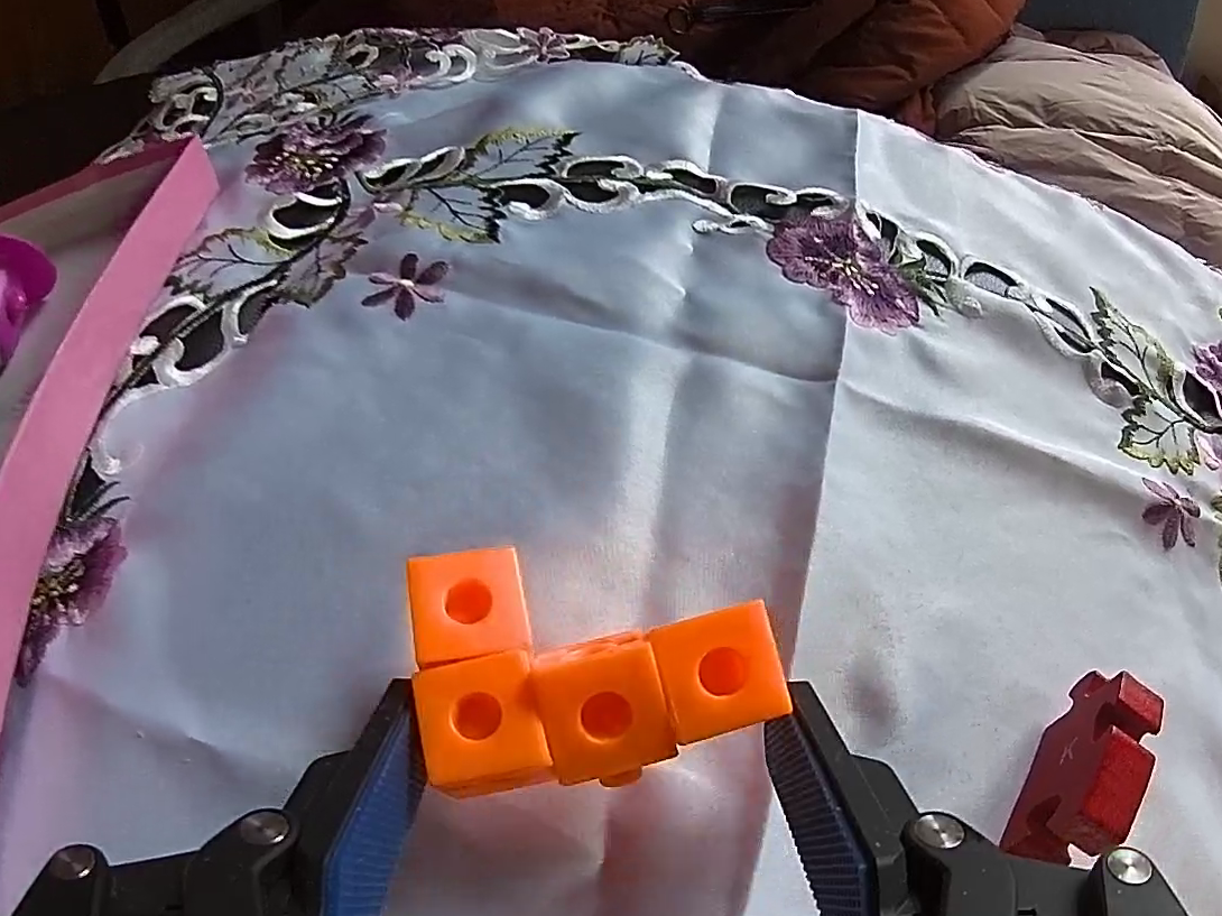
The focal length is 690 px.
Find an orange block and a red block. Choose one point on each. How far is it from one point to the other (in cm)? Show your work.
Orange block: pixel (718, 660), depth: about 10.8 cm
Red block: pixel (1085, 787), depth: about 10.6 cm
Offset in the image plane: about 8.6 cm
Depth offset = 10.8 - 10.6 = 0.2 cm
Distance = sqrt(offset in the image plane^2 + depth offset^2) = sqrt(8.6^2 + 0.2^2) = 8.6 cm
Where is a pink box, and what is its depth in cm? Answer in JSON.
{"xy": [113, 231], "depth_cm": 23.3}
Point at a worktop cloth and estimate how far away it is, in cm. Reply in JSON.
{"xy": [593, 306], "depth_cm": 20.2}
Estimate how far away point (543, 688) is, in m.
0.104
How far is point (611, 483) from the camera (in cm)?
17.0
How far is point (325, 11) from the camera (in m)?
0.605
